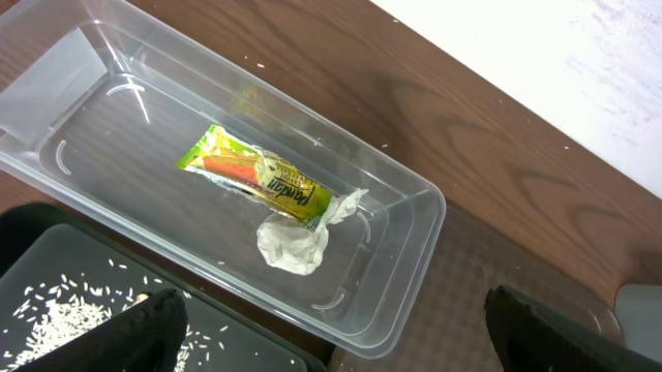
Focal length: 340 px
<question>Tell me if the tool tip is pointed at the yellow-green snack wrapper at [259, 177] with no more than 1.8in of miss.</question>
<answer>no</answer>
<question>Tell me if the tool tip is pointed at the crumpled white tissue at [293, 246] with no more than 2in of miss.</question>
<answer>no</answer>
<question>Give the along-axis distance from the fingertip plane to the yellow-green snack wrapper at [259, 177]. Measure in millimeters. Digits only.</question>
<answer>199</answer>
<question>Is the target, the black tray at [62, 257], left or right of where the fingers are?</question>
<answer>left</answer>
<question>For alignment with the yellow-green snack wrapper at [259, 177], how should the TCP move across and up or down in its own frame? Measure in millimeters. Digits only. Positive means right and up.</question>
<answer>(-65, -51)</answer>
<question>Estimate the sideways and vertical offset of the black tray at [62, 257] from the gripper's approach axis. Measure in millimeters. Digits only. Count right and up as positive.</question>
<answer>(-215, -95)</answer>
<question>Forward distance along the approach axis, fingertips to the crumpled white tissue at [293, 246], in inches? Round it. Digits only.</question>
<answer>6</answer>
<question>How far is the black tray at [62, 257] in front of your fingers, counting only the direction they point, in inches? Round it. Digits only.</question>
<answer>6</answer>
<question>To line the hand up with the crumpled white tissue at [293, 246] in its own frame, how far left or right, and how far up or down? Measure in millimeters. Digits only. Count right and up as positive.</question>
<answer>(-33, -99)</answer>
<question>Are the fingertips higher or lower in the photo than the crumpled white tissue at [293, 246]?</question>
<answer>lower</answer>
